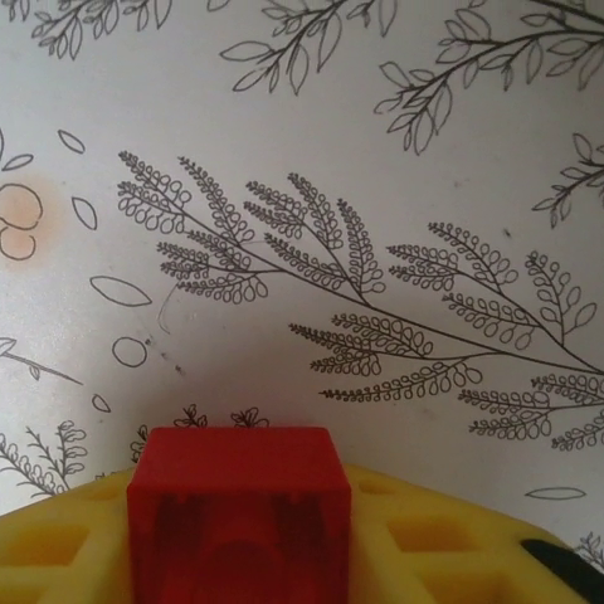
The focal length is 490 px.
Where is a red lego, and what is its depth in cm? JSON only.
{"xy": [240, 510], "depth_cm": 7.3}
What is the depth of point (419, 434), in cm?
9.2
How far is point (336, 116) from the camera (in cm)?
8.2
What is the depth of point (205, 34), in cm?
8.0
